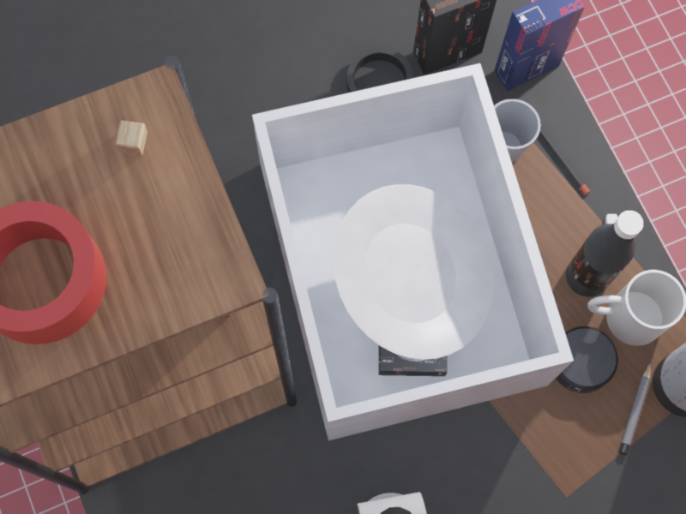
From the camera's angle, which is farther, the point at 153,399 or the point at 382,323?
the point at 382,323

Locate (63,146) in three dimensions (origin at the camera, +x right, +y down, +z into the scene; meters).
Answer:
(-0.246, -0.097, 0.991)

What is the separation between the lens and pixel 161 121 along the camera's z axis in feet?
3.277

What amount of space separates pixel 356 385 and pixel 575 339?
296 millimetres

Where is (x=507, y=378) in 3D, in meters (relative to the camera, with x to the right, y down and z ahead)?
(0.195, 0.144, 1.334)

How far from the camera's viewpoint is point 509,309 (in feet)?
4.991

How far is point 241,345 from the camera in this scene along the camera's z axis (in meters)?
1.126

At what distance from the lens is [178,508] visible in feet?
4.740

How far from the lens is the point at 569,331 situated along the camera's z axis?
1483 mm

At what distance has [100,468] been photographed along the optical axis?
144.9cm

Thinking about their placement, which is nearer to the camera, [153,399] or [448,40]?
[153,399]

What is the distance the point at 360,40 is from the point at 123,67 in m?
0.347

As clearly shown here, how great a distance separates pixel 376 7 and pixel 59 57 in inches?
18.43

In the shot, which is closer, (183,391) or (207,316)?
(207,316)

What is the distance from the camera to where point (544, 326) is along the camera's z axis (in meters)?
1.380

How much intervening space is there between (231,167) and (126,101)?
577 mm

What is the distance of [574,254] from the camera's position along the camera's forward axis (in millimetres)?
1548
